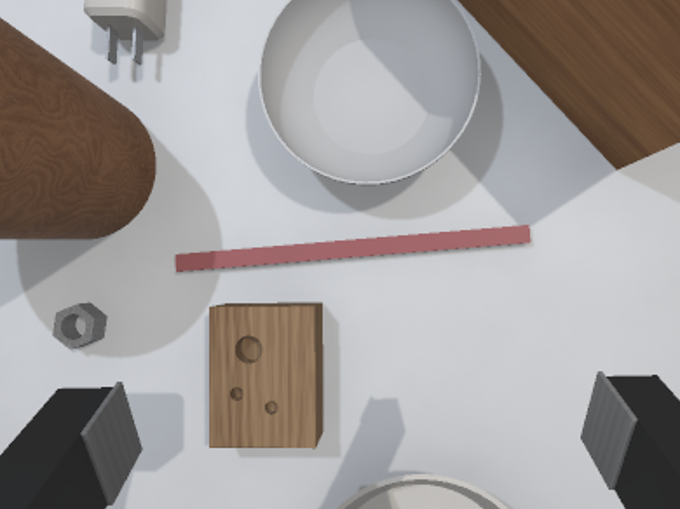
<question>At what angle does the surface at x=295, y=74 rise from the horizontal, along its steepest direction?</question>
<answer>40 deg</answer>
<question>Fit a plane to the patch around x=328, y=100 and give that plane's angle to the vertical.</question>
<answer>90 deg</answer>
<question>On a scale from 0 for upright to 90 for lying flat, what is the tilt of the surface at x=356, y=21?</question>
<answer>53 deg</answer>
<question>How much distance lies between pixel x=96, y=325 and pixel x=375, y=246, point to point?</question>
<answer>5.5 inches</answer>
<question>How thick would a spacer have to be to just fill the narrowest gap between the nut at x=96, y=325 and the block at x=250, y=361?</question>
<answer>2.4 inches</answer>
